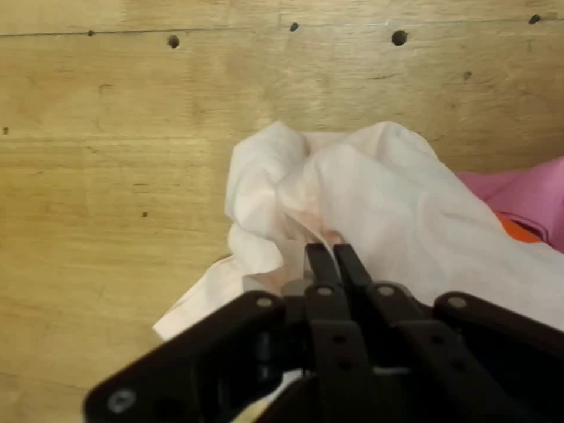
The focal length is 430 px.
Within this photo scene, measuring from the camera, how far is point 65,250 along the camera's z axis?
360 mm

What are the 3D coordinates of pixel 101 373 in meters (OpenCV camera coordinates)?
(-0.160, 0.144, 0.371)

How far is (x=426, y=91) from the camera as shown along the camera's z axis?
29.0 cm

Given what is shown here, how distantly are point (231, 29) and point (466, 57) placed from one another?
158 millimetres

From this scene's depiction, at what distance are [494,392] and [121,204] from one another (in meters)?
0.315

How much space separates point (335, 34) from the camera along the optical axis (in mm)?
295

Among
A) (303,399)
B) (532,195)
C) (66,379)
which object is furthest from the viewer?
(66,379)

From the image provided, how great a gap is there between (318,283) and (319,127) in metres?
0.191

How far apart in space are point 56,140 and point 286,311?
0.303 m

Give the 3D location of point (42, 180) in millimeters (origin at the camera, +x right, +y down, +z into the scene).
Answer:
(-205, -26, 354)

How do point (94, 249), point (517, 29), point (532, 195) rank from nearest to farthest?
point (532, 195) < point (517, 29) < point (94, 249)

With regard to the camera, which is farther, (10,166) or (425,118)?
(10,166)

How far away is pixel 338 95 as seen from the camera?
30.0cm

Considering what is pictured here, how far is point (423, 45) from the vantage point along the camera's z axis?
0.286 meters

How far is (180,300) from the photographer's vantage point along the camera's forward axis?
0.346 meters

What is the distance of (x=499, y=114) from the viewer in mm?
284

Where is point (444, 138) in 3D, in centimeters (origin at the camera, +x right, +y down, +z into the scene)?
(10.6, -4.8, 29.2)

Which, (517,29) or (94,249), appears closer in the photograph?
(517,29)

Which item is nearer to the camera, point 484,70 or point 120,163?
point 484,70

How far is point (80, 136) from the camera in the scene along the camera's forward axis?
1.121ft

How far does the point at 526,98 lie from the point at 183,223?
0.250 meters

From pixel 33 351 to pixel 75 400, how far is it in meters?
0.060

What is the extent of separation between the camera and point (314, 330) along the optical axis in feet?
0.331
